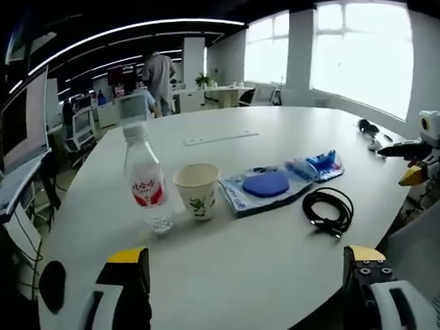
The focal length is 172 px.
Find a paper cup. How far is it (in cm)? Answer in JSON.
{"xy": [197, 191], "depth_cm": 24.2}
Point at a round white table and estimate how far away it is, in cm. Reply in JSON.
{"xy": [232, 270], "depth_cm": 21.0}
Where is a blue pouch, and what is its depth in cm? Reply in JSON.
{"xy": [315, 165], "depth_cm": 41.8}
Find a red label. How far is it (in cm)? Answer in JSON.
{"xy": [148, 184], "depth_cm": 20.6}
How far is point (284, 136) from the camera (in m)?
0.669
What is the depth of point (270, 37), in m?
2.901
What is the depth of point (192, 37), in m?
4.101
